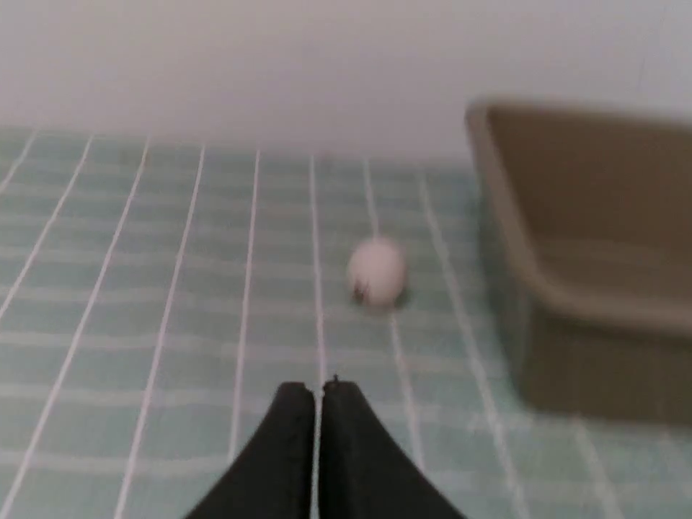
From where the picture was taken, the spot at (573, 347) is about 13.2 inches away.
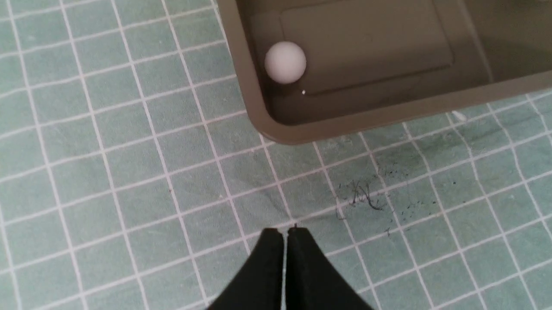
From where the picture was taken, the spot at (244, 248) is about 13.9 inches away.
